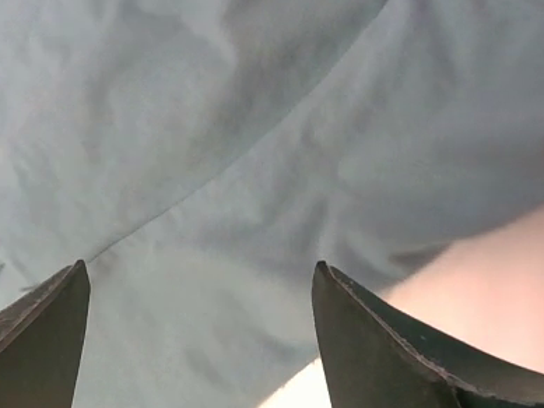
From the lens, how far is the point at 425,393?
0.078m

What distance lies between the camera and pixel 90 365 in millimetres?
271

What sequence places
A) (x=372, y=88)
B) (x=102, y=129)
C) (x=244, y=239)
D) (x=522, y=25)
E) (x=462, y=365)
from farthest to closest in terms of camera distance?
(x=102, y=129)
(x=244, y=239)
(x=372, y=88)
(x=522, y=25)
(x=462, y=365)

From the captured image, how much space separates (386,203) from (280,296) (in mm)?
56

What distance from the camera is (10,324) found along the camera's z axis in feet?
0.313

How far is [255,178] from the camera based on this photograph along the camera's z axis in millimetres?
222

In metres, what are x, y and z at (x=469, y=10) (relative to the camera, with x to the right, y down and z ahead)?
(0.063, -0.062, 0.184)

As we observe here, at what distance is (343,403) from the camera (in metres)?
0.122

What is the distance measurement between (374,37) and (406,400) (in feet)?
0.474

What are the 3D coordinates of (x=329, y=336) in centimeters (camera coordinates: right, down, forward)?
(1.4, 3.2, 13.5)

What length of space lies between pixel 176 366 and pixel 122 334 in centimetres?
3.5

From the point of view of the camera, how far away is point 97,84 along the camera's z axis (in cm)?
26.2

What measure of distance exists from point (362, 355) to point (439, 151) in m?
0.102

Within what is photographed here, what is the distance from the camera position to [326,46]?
8.13 inches

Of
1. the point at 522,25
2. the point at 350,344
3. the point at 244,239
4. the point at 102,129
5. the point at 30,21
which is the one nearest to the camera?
the point at 350,344

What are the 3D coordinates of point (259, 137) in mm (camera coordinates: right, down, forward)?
(-5, -27, 221)

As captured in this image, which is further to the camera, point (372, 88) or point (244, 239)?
point (244, 239)

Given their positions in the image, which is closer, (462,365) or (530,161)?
(462,365)

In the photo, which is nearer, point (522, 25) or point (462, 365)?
point (462, 365)

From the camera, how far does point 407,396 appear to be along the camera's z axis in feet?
0.277

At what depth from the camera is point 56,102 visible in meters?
0.277

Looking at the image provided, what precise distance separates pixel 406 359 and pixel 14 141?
273mm

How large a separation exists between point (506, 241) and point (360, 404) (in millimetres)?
95
